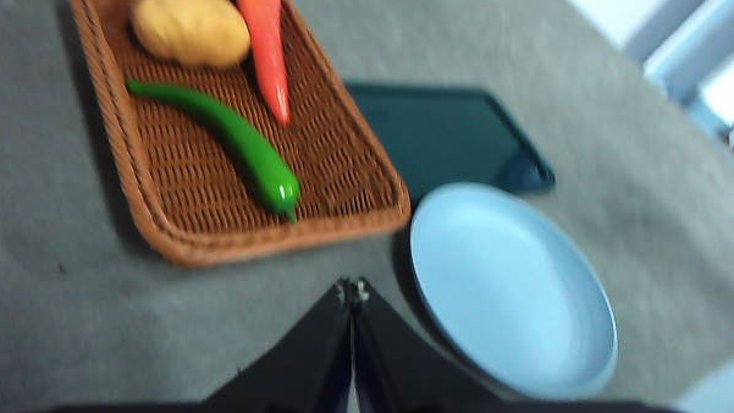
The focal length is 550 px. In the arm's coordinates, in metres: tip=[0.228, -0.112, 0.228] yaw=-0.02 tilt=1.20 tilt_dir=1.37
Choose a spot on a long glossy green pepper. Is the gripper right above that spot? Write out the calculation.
Long glossy green pepper: at (249, 147)
Spot straight below the gripper: below the picture
Error right in the picture: about -0.010 m
Error up in the picture: about 0.232 m
Picture right, in the arm's axes = (cos(yaw), sin(yaw)) = (cos(-0.02), sin(-0.02)) = (1.000, -0.020)
Picture up, in the arm's axes = (-sin(yaw), cos(yaw)) = (0.020, 1.000)
Move = error right * picture right + error up * picture up = -0.010 * (1.000, -0.020) + 0.232 * (0.020, 1.000) = (-0.005, 0.232) m
New position = tip + move = (0.228, -0.112) + (-0.005, 0.232) = (0.223, 0.120) m
Distance to move = sqrt((-0.005)^2 + 0.232^2) = 0.232 m
Lined up (within 0.02 m)? 0.232 >= 0.02, so no
